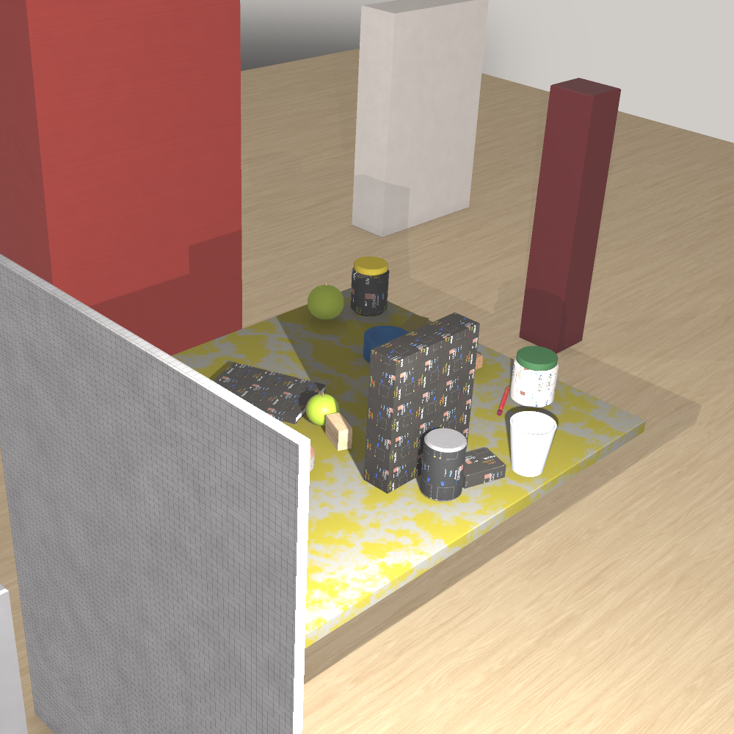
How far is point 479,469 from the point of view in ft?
6.652

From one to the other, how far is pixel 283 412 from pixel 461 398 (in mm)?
360

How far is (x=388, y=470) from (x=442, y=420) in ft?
0.476

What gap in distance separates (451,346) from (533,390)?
35.1cm

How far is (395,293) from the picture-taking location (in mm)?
4533

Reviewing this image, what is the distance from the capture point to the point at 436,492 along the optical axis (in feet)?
6.469

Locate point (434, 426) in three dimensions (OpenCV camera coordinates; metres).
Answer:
(0.121, 0.107, 2.027)

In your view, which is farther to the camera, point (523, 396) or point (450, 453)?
point (523, 396)

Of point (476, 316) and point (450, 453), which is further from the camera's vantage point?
point (476, 316)

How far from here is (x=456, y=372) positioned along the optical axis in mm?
2012

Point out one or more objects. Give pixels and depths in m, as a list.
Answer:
- book [270,390]: 2.263 m
- can [443,464]: 1.942 m

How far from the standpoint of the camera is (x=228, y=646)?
1.790 metres

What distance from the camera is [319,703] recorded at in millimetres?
2591

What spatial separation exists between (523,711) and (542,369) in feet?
2.832

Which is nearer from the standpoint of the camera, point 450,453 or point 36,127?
point 450,453

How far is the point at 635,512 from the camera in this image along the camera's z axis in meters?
3.301

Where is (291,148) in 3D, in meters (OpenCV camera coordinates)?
(-0.406, -1.166, 6.070)

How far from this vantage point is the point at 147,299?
3740mm
